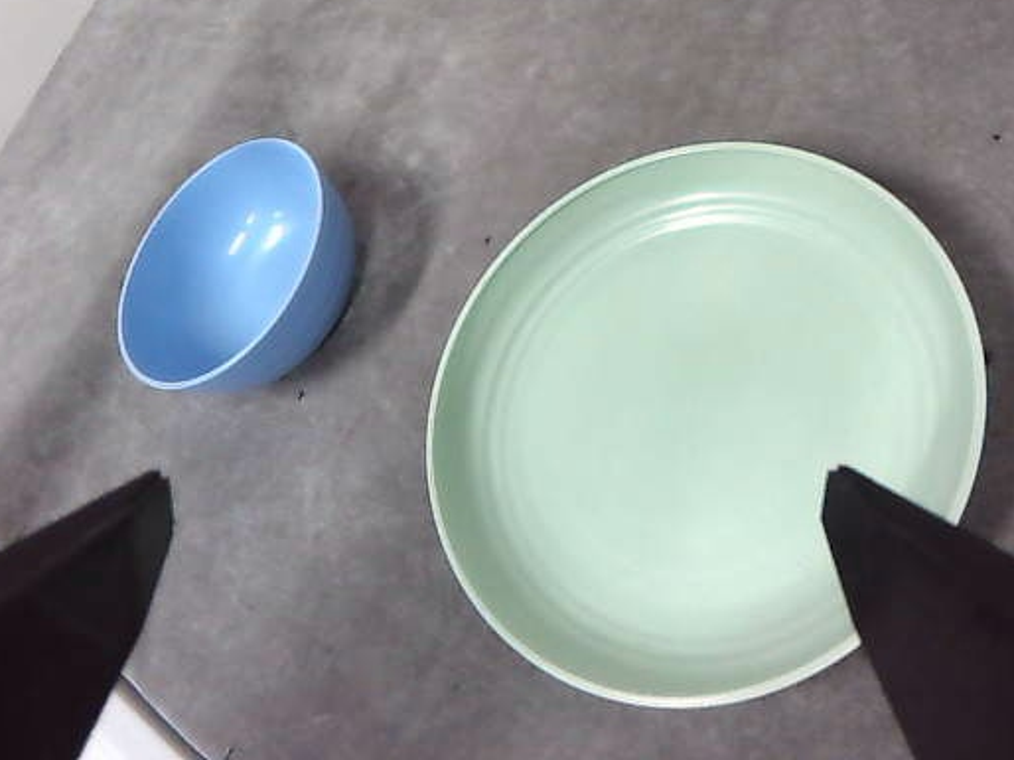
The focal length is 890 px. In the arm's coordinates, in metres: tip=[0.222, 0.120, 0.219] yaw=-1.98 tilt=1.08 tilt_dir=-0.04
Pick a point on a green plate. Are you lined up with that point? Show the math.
Green plate: pixel (728, 320)
Where the gripper would land if lowered vertically: (874, 712)
Error right in the picture: about -0.020 m
Error up in the picture: about 0.133 m
Picture right, in the arm's axes = (cos(yaw), sin(yaw)) = (cos(-1.98), sin(-1.98)) = (-0.398, -0.917)
Picture up, in the arm's axes = (-sin(yaw), cos(yaw)) = (0.917, -0.398)
Move = error right * picture right + error up * picture up = -0.020 * (-0.398, -0.917) + 0.133 * (0.917, -0.398) = (0.130, -0.035) m
Target = tip + move = (0.222, 0.120) + (0.130, -0.035) = (0.352, 0.085) m
Length of the move = sqrt(0.130^2 + (-0.035)^2) = 0.135 m
Lined up (within 0.02 m)? 0.135 >= 0.02, so no
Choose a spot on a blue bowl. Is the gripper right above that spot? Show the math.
Blue bowl: pixel (237, 281)
Where the gripper would land if lowered vertically: (874, 712)
Error right in the picture: about -0.281 m
Error up in the picture: about 0.234 m
Picture right, in the arm's axes = (cos(yaw), sin(yaw)) = (cos(-1.98), sin(-1.98)) = (-0.398, -0.917)
Picture up, in the arm's axes = (-sin(yaw), cos(yaw)) = (0.917, -0.398)
Move = error right * picture right + error up * picture up = -0.281 * (-0.398, -0.917) + 0.234 * (0.917, -0.398) = (0.326, 0.165) m
Target = tip + move = (0.222, 0.120) + (0.326, 0.165) = (0.548, 0.285) m
Length of the move = sqrt(0.326^2 + 0.165^2) = 0.365 m
Lined up (within 0.02 m)? 0.365 >= 0.02, so no
